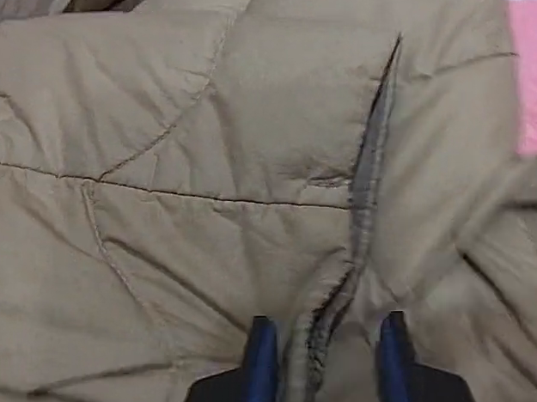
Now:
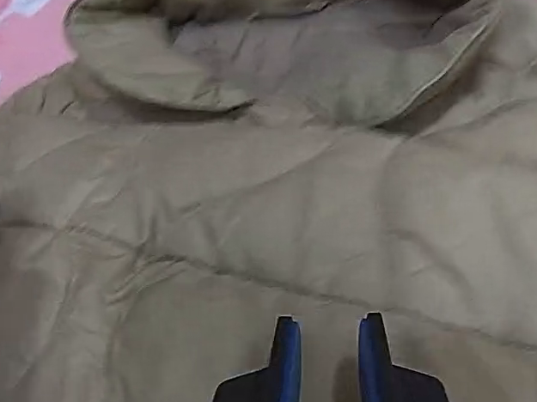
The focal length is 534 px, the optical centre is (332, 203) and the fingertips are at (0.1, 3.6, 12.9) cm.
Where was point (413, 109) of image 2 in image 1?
[95, 6]
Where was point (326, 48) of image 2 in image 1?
out of view
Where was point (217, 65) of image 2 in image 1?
out of view
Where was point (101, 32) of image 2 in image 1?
out of view
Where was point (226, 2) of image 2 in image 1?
out of view
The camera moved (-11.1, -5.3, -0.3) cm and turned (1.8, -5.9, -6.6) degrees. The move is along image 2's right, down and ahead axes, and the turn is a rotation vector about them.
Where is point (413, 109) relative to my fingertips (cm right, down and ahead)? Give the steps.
Same point in image 1: (95, 6)
Lens distortion: too large to triangulate
Depth ≈ 24.2 cm
Right of the camera = (x - centre x) * depth / focal length = (413 - 332) * 24.2 / 534 = 3.7 cm
Down from the camera = (y - centre y) * depth / focal length = (109 - 203) * 24.2 / 534 = -4.3 cm
Offset = (right, down, depth) - fingertips = (3.7, -4.3, 24.2) - (0.1, 3.6, 12.9) = (3.6, -7.9, 11.3) cm
If I closed now, would that point be between the fingertips? no
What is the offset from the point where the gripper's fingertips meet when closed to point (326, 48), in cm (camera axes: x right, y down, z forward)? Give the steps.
Same point in image 1: out of view, so can't triangulate
Depth ≈ 29.1 cm
Right of the camera ≈ -0.3 cm
Down from the camera ≈ -8.7 cm
Offset = (right, down, depth) - fingertips = (-0.3, -8.7, 29.1) - (0.1, 3.6, 12.9) = (-0.4, -12.3, 16.2) cm
If I closed now, would that point be between the fingertips? no
